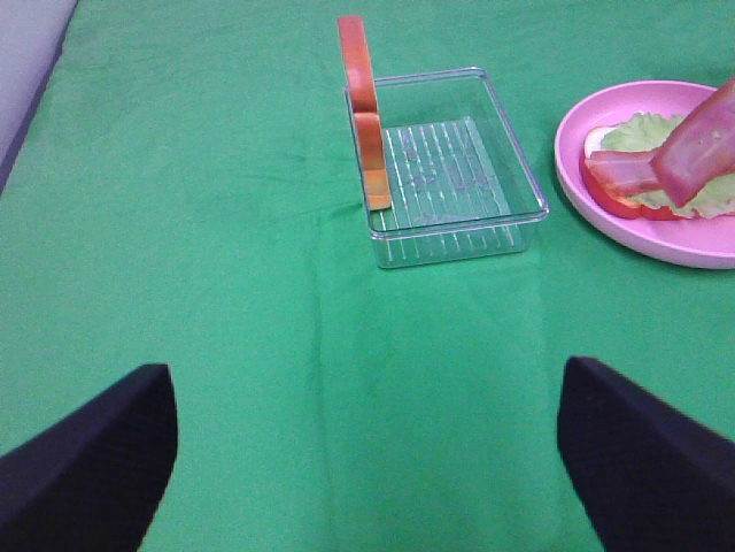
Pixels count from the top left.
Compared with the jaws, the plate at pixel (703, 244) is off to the right.
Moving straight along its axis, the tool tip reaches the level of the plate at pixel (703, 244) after 307 mm.
